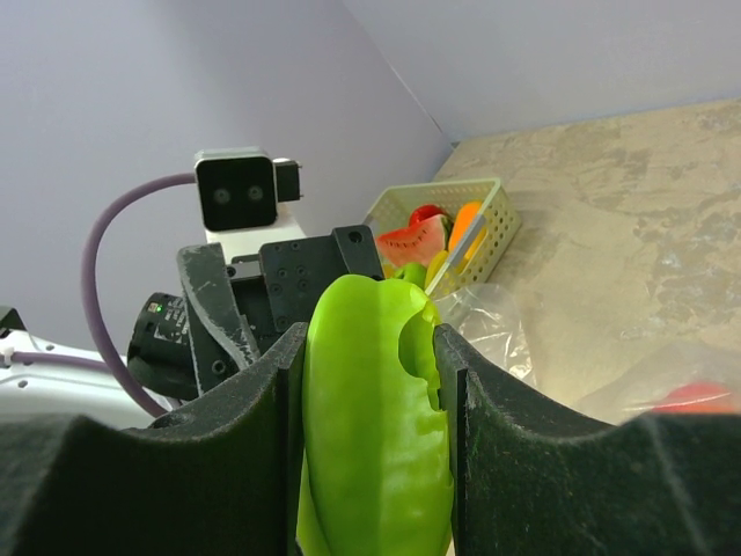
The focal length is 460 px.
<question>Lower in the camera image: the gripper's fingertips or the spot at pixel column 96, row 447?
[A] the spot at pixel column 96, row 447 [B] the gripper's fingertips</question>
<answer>[A]</answer>
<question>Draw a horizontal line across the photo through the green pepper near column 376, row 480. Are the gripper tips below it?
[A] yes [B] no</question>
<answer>[B]</answer>
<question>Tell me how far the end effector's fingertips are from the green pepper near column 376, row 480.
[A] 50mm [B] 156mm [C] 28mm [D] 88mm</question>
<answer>[A]</answer>
